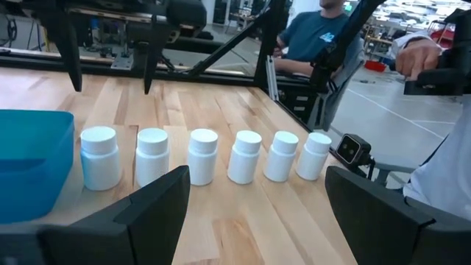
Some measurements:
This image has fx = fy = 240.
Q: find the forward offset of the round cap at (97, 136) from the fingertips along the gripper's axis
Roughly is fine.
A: 15 cm
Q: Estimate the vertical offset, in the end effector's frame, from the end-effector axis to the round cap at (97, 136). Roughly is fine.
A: down 4 cm
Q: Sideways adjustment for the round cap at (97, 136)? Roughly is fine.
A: left 17 cm
